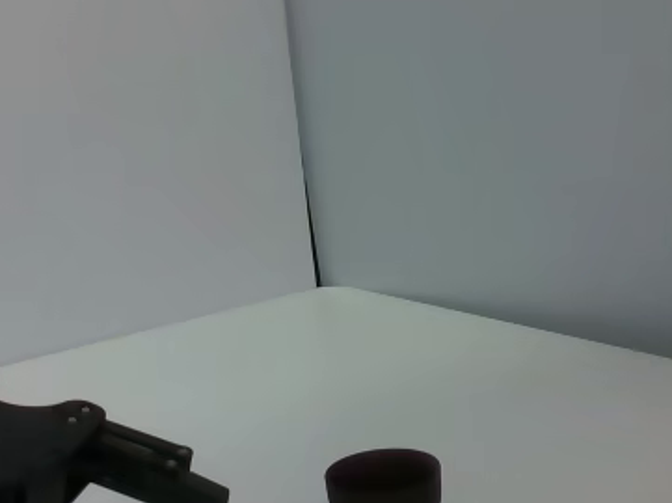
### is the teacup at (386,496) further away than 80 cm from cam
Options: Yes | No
No

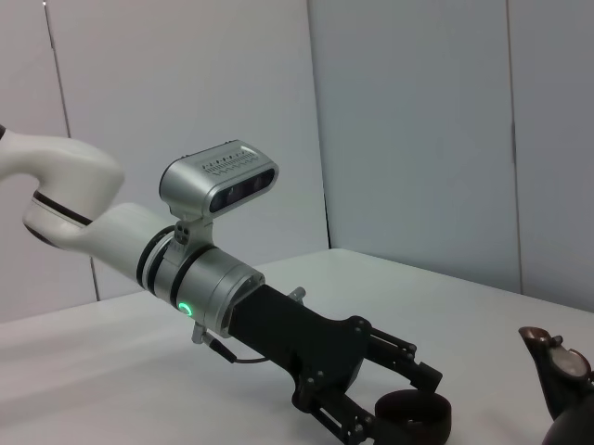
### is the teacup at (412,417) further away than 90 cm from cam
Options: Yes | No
No

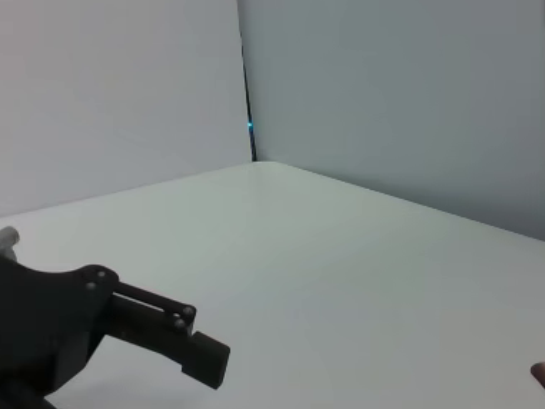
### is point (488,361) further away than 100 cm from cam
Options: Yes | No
No

